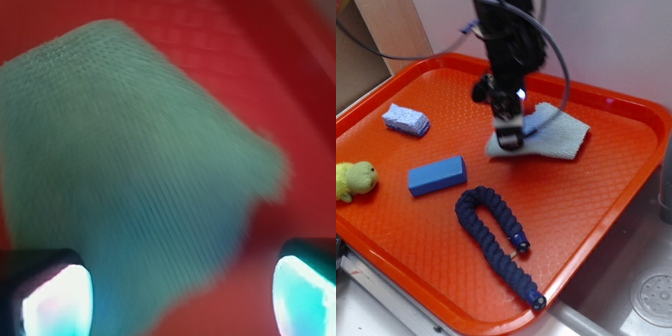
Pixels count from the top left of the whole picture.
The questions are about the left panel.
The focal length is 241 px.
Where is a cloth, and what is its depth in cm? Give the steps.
Location: (131, 174)
Edges: (30, 51), (208, 280)
Size in pixels = √((208 - 30)² + (280 - 51)²) = 290 px
True size ≈ 11.7 cm
Depth = focal length × true size / size in pixels = 241 × 11.7 / 290 = 9.7 cm
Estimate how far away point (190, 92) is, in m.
0.10
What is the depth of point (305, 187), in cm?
9.8
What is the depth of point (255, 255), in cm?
9.7
